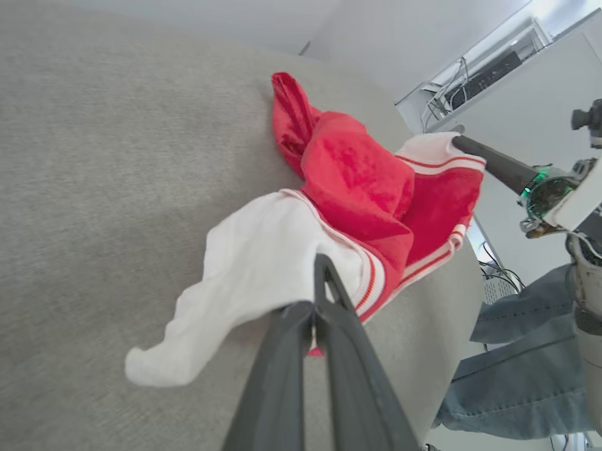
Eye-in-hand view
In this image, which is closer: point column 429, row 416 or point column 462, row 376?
point column 429, row 416
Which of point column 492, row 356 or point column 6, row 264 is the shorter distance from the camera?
point column 6, row 264
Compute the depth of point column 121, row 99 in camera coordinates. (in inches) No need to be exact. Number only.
9
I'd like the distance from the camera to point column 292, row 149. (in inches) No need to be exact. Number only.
12
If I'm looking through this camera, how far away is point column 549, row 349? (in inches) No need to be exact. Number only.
26
